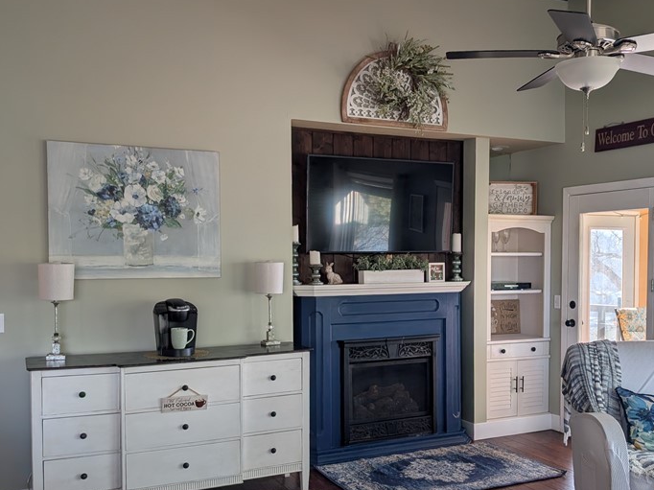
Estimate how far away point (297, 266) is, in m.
4.99
